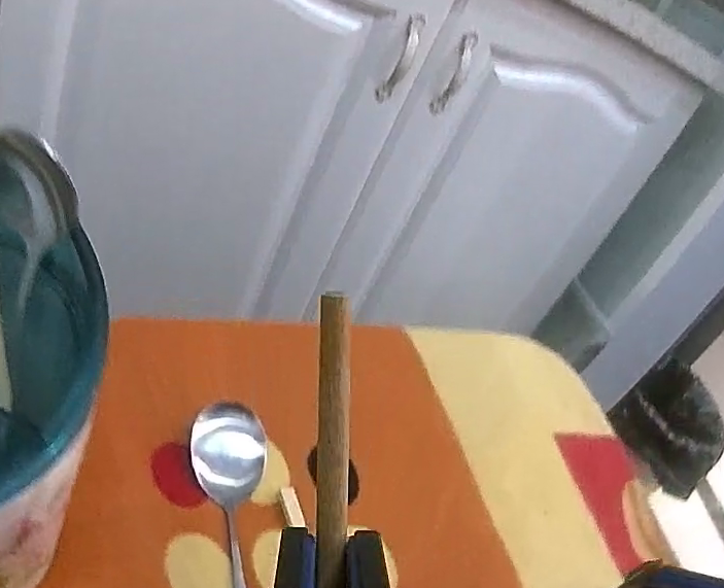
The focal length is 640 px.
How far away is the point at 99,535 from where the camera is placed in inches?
9.60

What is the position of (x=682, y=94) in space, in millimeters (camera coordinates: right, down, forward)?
(458, -303, 805)

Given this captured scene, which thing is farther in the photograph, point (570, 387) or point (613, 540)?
point (570, 387)

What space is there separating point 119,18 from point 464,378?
0.45 meters

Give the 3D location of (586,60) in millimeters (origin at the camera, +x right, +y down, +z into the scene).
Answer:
(280, -301, 728)

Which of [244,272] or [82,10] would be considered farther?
[244,272]

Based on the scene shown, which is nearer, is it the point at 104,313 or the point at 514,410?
the point at 104,313

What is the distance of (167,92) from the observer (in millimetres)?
608

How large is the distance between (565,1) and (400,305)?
0.51 metres

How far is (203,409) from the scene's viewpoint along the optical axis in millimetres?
318

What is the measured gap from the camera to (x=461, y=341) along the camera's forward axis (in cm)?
44.9

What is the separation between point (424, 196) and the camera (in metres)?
0.82

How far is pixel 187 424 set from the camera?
12.08 inches

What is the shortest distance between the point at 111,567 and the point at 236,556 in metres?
0.06

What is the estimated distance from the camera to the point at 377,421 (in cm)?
36.0

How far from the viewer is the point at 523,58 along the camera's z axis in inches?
27.82

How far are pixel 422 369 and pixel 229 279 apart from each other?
1.539 feet

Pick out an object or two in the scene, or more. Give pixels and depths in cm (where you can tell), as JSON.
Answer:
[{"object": "metal spoon", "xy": [229, 448], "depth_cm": 29.2}, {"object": "brown wooden chopstick", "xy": [332, 396]}]
